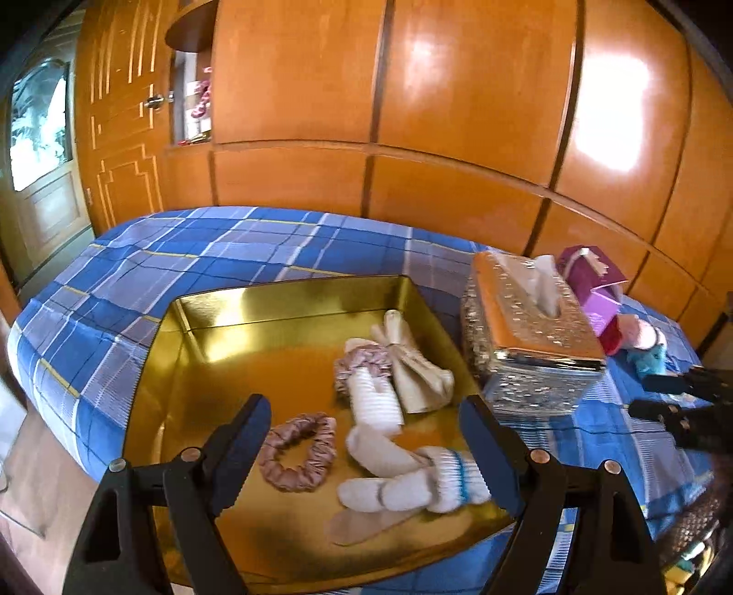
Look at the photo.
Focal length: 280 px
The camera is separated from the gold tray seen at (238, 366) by 27.0 centimetres.
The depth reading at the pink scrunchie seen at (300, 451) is 20.8 centimetres.
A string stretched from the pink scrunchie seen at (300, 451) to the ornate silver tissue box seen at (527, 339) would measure 20.2 centimetres.
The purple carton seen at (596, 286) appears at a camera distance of 23.3 centimetres.
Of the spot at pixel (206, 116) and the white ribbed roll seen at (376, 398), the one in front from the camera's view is the white ribbed roll seen at (376, 398).
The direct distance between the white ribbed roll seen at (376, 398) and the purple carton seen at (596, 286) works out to 26.8 centimetres.
